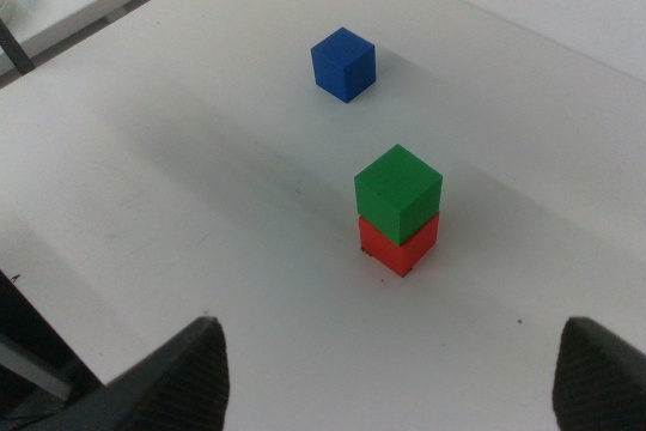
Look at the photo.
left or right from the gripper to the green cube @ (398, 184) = right
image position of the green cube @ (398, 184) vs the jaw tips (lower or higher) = higher
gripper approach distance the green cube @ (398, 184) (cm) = 28.4
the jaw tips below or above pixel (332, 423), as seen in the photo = above
